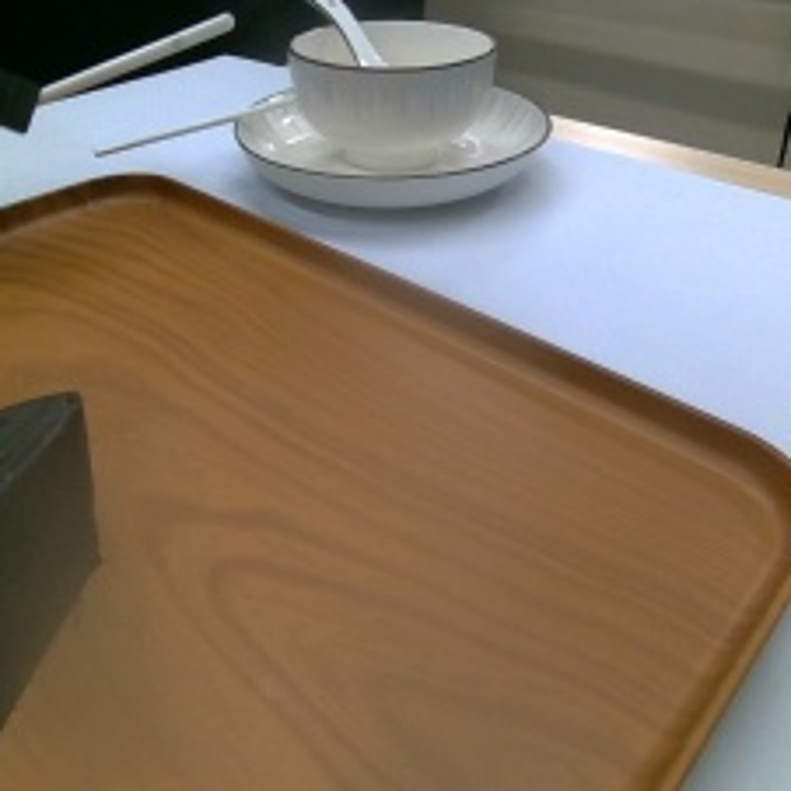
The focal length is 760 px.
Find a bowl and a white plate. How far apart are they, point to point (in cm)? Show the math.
Bowl: pixel (390, 110), depth ≈ 38.6 cm
White plate: pixel (407, 187), depth ≈ 37.7 cm
Gap in the image plane ≈ 4.2 cm
Depth gap = 38.6 - 37.7 = 0.9 cm
Total distance = sqrt(gap in the image plane^2 + depth gap^2) = sqrt(4.2^2 + 0.9^2) = 4.3 cm
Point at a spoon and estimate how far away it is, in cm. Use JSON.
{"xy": [330, 5], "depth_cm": 45.0}
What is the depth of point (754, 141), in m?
1.463
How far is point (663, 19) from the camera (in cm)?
146.5
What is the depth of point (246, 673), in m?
0.188
